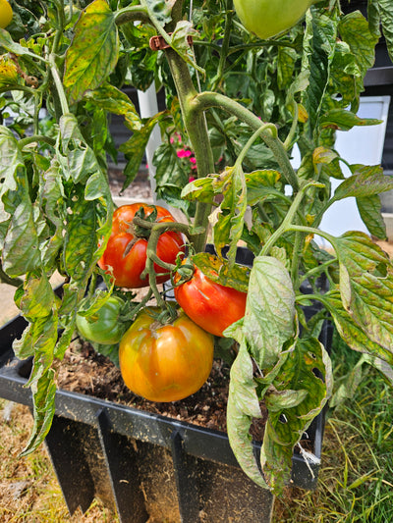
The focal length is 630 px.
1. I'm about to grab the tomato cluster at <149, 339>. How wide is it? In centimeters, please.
16.5 cm
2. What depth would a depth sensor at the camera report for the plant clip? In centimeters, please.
49.6 cm
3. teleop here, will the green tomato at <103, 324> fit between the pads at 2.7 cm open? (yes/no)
no
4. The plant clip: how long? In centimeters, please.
3.4 cm
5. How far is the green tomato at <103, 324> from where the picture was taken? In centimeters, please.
62.3 cm
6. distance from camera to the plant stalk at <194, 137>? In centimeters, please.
55.4 cm
